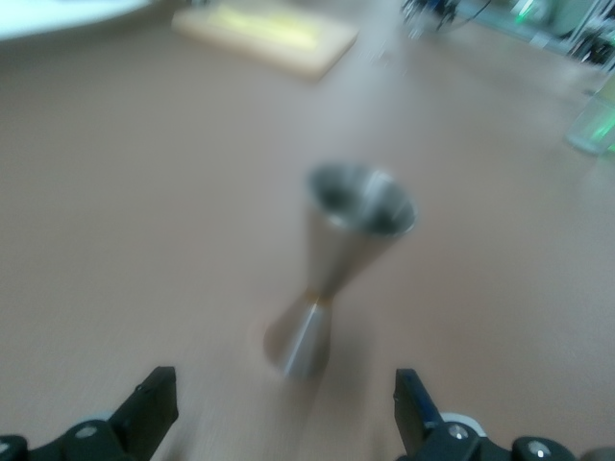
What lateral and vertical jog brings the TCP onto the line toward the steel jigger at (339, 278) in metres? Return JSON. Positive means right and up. {"right_m": 0.023, "up_m": 0.043}
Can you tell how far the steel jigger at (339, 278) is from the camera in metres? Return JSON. {"value_m": 0.162}
